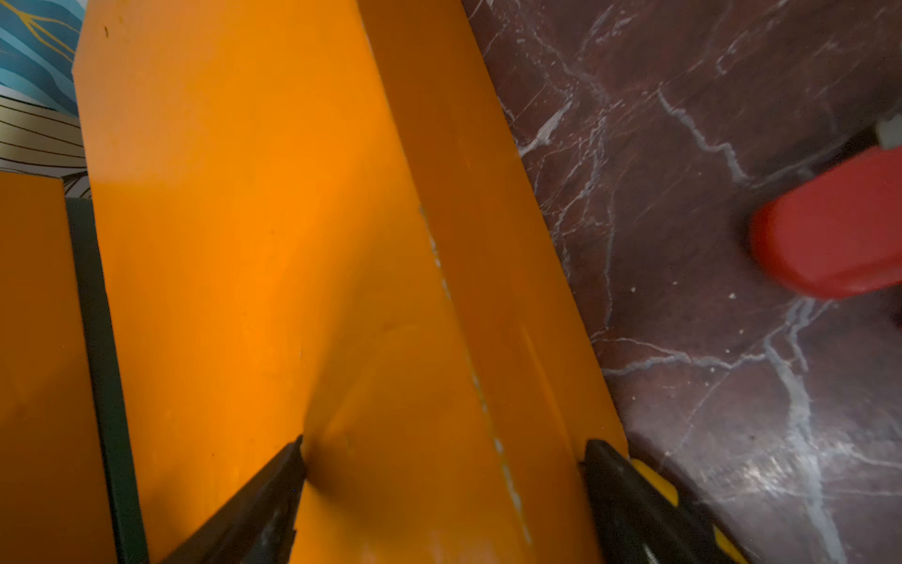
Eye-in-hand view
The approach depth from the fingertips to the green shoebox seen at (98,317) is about 5.8in.
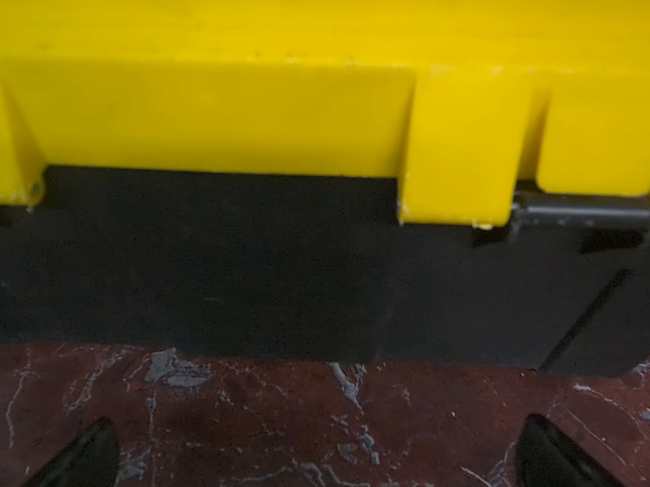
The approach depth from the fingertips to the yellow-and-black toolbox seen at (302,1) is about 0.8in.
